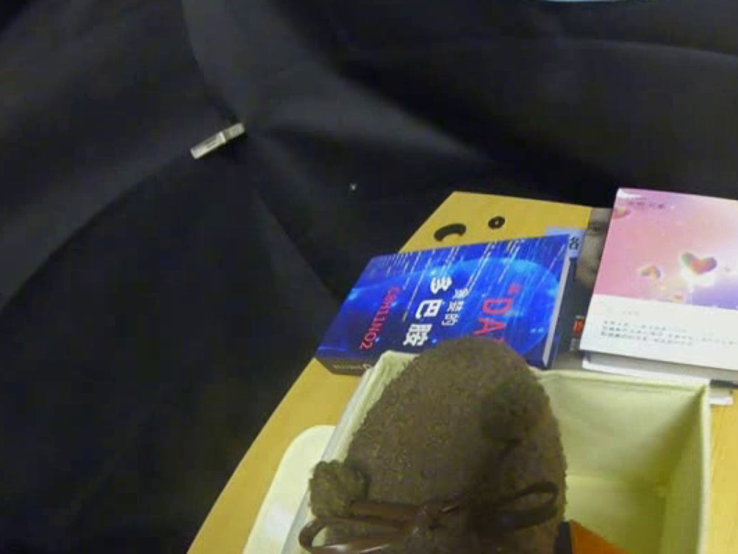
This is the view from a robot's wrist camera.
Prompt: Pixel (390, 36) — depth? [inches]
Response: 24 inches

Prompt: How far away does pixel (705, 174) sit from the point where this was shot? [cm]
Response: 47 centimeters

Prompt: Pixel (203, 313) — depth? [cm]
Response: 86 centimeters

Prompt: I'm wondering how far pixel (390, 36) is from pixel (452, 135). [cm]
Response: 22 centimeters

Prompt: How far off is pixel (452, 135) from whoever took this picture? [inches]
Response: 28 inches

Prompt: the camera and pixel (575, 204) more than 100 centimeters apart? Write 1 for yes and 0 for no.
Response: 0

